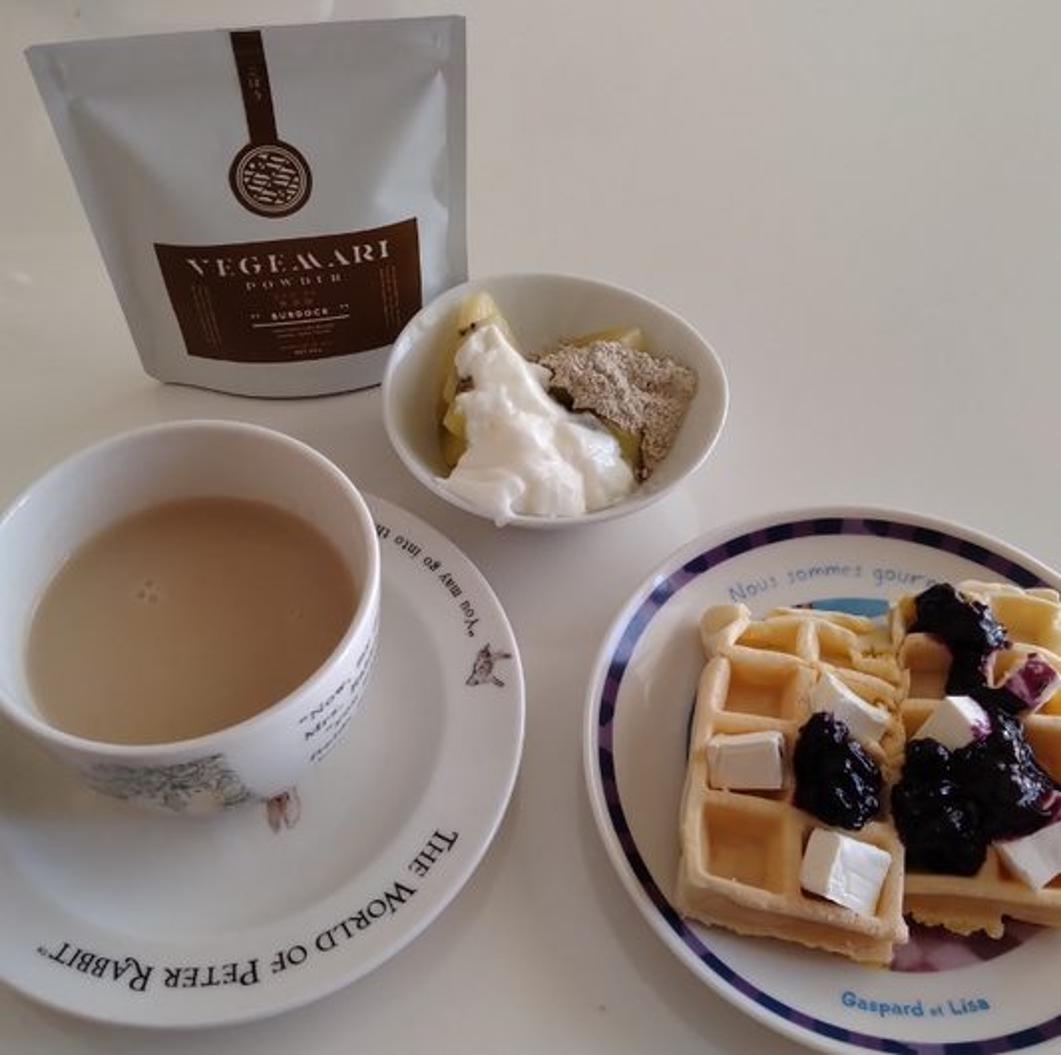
What is the real-world size of the milky tea in cup at (x=186, y=620) at its longest? (Unit: cm)
9.2 cm
Does the white ceramic bowl at (x=534, y=331) measure less than 5 cm from side to side?
Nope
If you measured from the camera, would the white ceramic bowl at (x=534, y=331) or the milky tea in cup at (x=186, y=620) be closer?
The milky tea in cup
